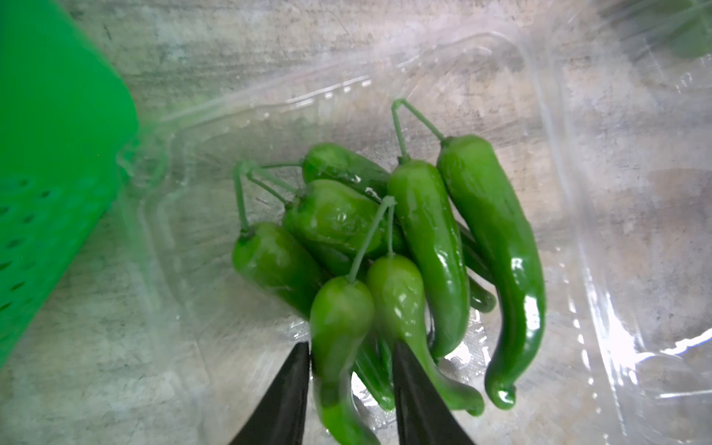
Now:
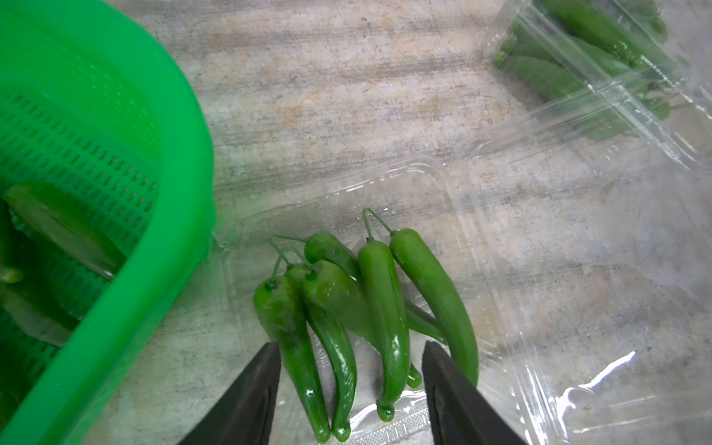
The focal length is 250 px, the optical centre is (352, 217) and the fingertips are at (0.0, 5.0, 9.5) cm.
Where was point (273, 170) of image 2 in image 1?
[231, 58]
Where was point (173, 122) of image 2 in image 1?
out of view
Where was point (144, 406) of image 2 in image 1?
[53, 390]
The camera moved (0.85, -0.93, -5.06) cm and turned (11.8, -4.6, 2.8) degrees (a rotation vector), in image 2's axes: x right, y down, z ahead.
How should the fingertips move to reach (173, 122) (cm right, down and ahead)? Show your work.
Same point in image 1: out of view, so can't triangulate
Estimated depth: about 8.5 cm
Right of the camera: about -6.1 cm
Down from the camera: about -3.0 cm
Offset = (right, down, depth) - fingertips = (-6.1, -3.0, 8.5) - (0.0, 5.0, 9.5) = (-6.1, -8.0, -1.0) cm
Would closing now pinch that exact spot? no
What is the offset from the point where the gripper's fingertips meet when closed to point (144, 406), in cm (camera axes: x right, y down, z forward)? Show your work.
Same point in image 1: (53, 390)
Lens distortion: small
Corrected for the turn = (53, 390) rotated by (-11.8, 4.6, -2.8) degrees = (60, 474)
Parallax in x = 60 - 144 = -84 px
Pixels from centre = 60 - 352 = -292 px
Depth = (focal length * move right - pixels from centre * move ahead) / parallax = (250 * 0.85 - (-292) * (-5.06)) / (-84) = (212.5 - 1477.52) / (-84) = -1265.02 / (-84) = 15.1 cm
Right of the camera: about -12.6 cm
Down from the camera: about 10.8 cm
Offset = (right, down, depth) - fingertips = (-12.6, 10.8, 15.1) - (0.0, 5.0, 9.5) = (-12.6, 5.8, 5.6) cm
Would closing now pinch that exact spot? no
